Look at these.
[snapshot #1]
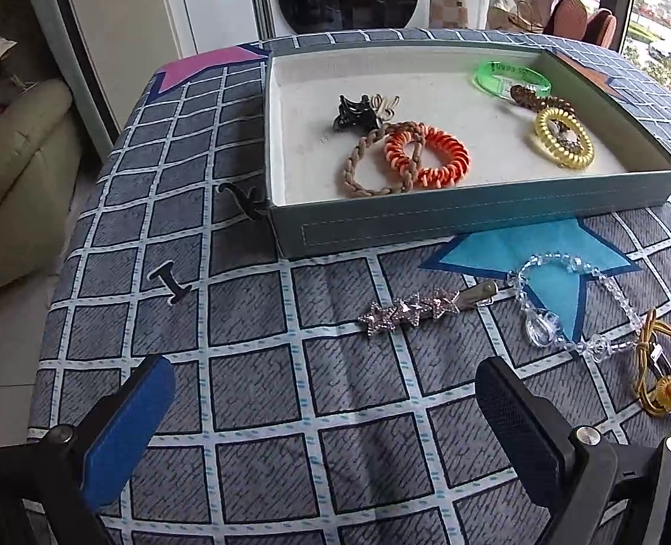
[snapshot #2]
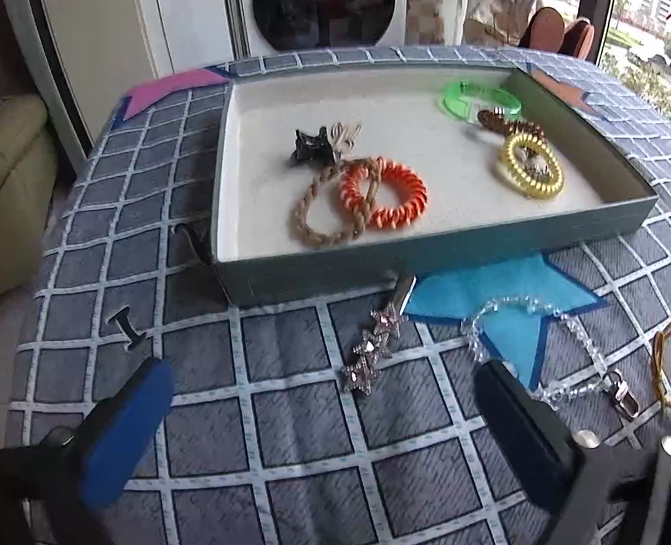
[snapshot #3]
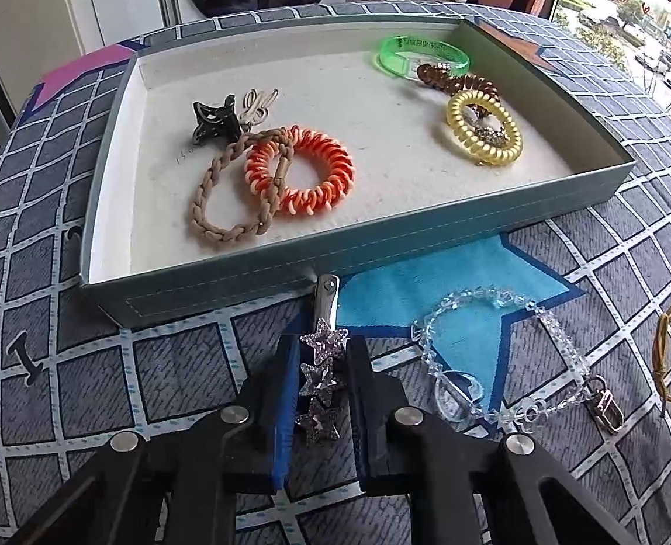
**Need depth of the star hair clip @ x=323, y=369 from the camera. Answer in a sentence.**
Along the camera's viewing axis, the star hair clip @ x=323, y=369 is 107 mm out.

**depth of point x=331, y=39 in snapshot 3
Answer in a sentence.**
From the lens, point x=331, y=39 in snapshot 3 is about 252 mm away.

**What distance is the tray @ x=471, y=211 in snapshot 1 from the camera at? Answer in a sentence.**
The depth at the tray @ x=471, y=211 in snapshot 1 is 167 mm.

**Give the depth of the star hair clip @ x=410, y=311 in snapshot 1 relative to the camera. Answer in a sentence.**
The star hair clip @ x=410, y=311 in snapshot 1 lies at roughly 151 mm from the camera.

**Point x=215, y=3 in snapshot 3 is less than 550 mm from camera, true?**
No

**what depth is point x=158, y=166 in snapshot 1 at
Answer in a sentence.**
Point x=158, y=166 in snapshot 1 appears at a camera distance of 244 mm.

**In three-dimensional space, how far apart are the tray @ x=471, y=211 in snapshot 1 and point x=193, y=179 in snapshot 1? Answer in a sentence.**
The distance from the tray @ x=471, y=211 in snapshot 1 to point x=193, y=179 in snapshot 1 is 175 mm.

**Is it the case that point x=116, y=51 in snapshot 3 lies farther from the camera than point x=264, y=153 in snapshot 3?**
Yes

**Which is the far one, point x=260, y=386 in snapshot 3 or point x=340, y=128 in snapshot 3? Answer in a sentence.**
Checking point x=260, y=386 in snapshot 3 against point x=340, y=128 in snapshot 3, the farther from the camera turns out to be point x=340, y=128 in snapshot 3.

